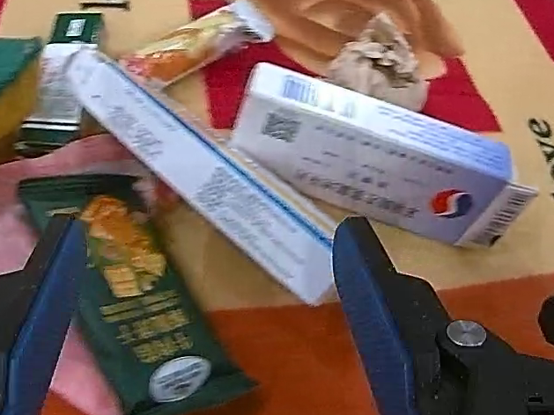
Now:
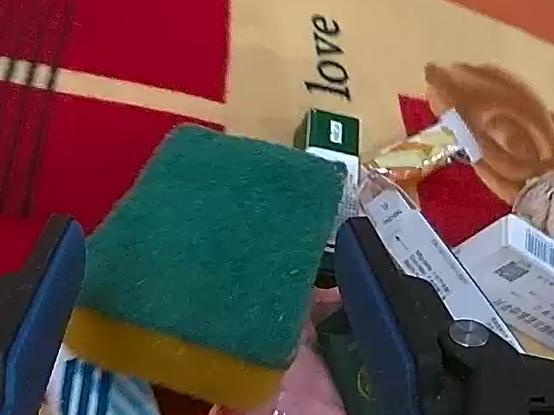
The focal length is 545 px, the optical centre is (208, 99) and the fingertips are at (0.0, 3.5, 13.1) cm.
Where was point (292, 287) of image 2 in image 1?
out of view
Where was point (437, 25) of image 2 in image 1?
out of view
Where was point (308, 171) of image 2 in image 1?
out of view
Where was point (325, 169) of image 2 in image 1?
[14, 45]
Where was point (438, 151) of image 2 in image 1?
[207, 31]
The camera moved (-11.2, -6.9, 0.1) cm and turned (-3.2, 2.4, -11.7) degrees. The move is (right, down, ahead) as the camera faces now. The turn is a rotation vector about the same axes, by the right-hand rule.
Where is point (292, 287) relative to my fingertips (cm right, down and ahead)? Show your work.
In image 1: out of view, so can't triangulate
Depth by eye ≈ 13.7 cm
Right of the camera ≈ 2.2 cm
Down from the camera ≈ 5.0 cm
From the fingertips = (right, down, depth) - fingertips = (2.2, 5.0, 13.7) - (0.0, 3.5, 13.1) = (2.2, 1.5, 0.6) cm
Between the fingers? maybe
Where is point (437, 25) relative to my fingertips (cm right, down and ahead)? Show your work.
In image 1: out of view, so can't triangulate
Depth by eye ≈ 32.7 cm
Right of the camera ≈ 14.8 cm
Down from the camera ≈ -4.8 cm
From the fingertips = (right, down, depth) - fingertips = (14.8, -4.8, 32.7) - (0.0, 3.5, 13.1) = (14.8, -8.3, 19.6) cm
Between the fingers? no
